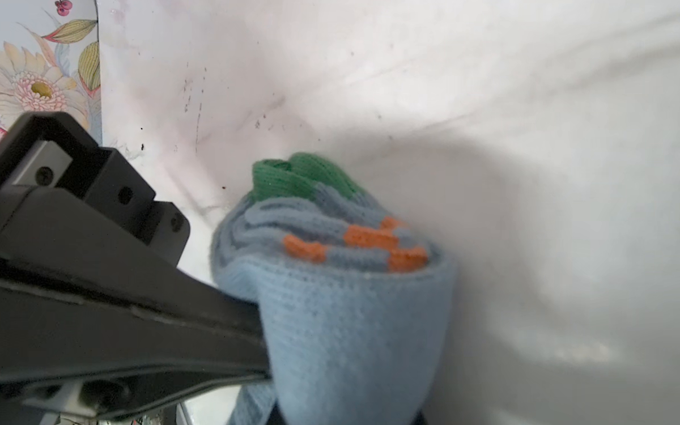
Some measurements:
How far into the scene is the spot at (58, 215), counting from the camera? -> The spot at (58, 215) is at a depth of 4 in.
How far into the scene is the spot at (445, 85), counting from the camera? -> The spot at (445, 85) is at a depth of 3 in.
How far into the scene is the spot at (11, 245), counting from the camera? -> The spot at (11, 245) is at a depth of 4 in.
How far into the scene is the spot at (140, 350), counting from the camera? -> The spot at (140, 350) is at a depth of 3 in.
